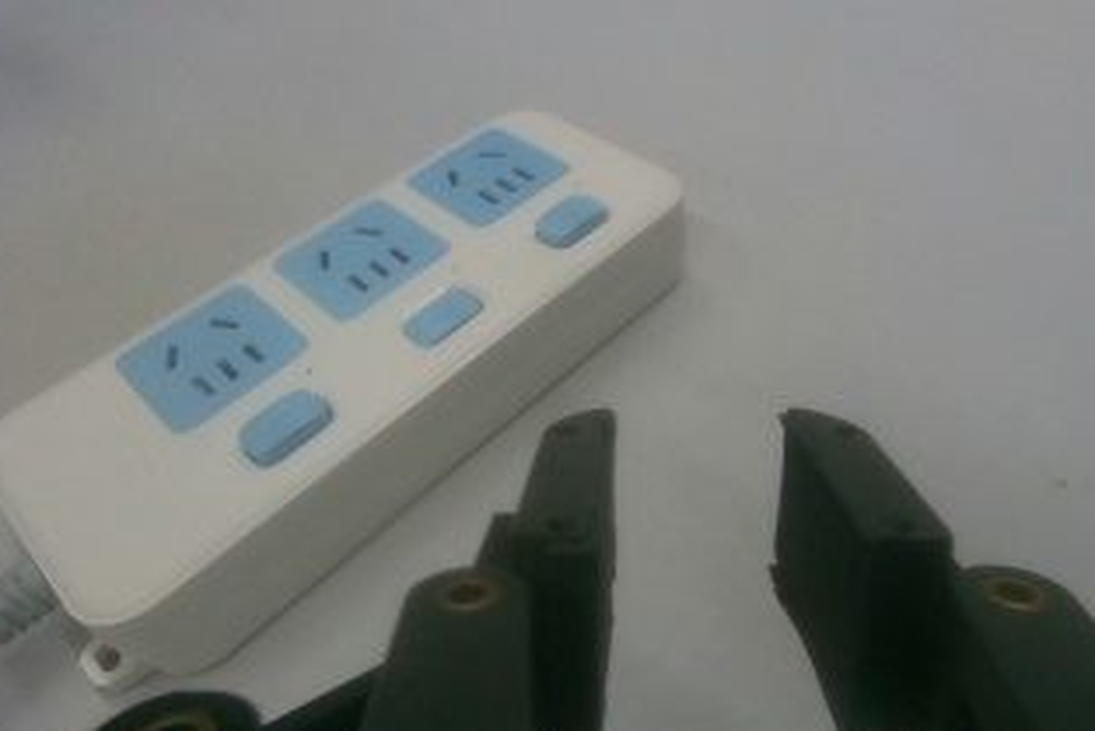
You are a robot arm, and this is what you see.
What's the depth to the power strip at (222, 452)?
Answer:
approximately 15.7 cm
